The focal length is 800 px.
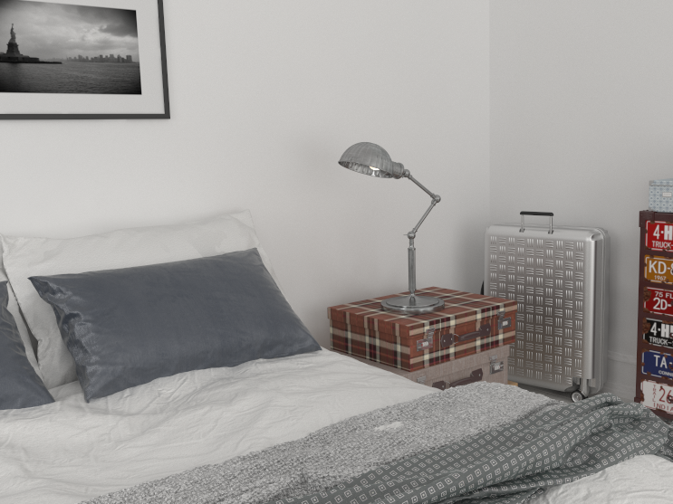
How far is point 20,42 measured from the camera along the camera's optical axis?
2769 mm

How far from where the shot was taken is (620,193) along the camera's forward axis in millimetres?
3715

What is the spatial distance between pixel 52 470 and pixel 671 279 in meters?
2.48

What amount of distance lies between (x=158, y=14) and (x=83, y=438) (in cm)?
169

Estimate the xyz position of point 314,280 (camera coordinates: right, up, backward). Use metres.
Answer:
(-0.10, -0.13, -3.65)

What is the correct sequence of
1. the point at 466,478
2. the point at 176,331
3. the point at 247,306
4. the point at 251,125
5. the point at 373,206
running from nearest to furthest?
1. the point at 466,478
2. the point at 176,331
3. the point at 247,306
4. the point at 251,125
5. the point at 373,206

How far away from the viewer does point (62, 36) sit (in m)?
2.85

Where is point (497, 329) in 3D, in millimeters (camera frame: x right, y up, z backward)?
(687, -332, -3390)

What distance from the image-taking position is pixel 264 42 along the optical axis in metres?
3.37

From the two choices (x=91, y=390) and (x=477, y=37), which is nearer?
(x=91, y=390)

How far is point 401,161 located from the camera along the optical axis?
3.92 m

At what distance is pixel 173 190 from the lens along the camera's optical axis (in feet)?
10.4

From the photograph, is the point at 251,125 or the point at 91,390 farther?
the point at 251,125

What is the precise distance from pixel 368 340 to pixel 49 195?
1.33 meters

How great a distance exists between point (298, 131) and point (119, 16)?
89cm

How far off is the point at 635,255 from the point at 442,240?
962 mm

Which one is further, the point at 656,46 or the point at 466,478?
the point at 656,46

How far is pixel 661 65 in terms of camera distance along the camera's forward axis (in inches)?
137

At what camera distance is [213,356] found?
100 inches

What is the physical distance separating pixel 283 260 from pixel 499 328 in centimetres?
98

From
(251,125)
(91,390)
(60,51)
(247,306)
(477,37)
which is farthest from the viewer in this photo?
(477,37)

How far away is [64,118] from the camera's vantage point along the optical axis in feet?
9.44

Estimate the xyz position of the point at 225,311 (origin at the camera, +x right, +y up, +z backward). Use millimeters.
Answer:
(-359, -194, -2611)
